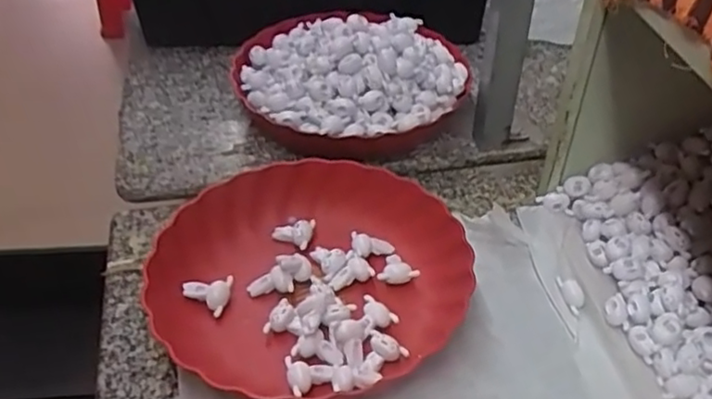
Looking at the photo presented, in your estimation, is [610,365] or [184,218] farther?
[184,218]

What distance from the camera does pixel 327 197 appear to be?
60.1 cm

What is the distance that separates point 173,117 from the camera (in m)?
0.745

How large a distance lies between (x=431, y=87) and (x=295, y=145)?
15.2cm

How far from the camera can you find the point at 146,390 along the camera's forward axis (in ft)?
1.553

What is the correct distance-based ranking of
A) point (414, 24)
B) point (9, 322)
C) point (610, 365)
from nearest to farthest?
point (610, 365)
point (414, 24)
point (9, 322)

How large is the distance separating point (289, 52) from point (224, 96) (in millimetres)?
105

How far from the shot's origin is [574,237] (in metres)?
0.566

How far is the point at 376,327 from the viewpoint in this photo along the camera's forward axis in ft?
1.629

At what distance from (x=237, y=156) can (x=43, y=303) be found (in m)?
1.012

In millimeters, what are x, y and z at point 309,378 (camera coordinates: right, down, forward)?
(-33, 129, 462)

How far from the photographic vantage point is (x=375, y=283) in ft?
1.753

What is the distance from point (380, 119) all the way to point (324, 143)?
0.059m

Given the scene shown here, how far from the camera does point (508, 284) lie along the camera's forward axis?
54.3 cm

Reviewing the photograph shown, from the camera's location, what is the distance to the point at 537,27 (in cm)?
89.0

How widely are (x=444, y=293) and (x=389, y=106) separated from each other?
0.214m

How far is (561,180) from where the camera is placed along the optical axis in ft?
1.910

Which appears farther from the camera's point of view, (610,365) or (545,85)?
(545,85)

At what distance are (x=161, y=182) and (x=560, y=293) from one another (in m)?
0.388

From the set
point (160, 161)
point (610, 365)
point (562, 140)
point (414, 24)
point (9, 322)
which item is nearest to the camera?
point (610, 365)

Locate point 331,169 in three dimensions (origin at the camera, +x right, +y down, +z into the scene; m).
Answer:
(-0.022, -0.026, 0.603)

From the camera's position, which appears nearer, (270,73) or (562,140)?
(562,140)

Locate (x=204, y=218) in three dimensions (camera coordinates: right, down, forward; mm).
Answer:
(-129, 17, 571)
